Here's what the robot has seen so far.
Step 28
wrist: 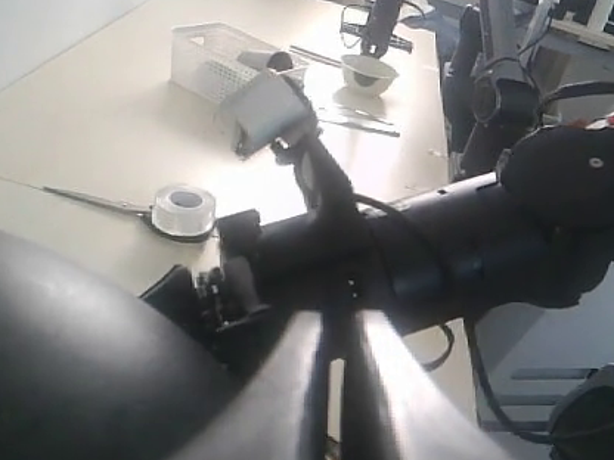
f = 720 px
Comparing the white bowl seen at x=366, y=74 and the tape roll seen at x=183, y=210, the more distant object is the white bowl.
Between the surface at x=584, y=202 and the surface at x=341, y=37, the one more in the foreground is the surface at x=584, y=202.
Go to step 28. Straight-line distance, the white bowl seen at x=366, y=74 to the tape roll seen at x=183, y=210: 60.3 cm.
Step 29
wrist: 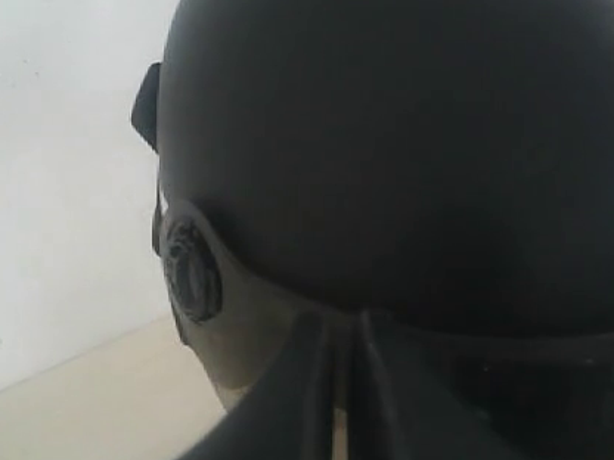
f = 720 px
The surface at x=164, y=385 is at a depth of 60.0 cm.
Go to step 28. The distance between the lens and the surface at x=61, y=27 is 108.4 cm.
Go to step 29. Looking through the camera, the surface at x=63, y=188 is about 58.9 cm away.
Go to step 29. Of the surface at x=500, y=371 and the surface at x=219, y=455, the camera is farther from the surface at x=500, y=371.
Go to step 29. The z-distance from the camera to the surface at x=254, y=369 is 14.0 cm.
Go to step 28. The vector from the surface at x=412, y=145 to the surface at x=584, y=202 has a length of 76.5 cm.
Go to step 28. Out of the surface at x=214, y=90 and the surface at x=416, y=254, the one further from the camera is the surface at x=214, y=90.
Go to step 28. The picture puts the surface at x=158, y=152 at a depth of 93.6 cm.
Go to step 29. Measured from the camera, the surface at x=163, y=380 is 60.9 cm away.
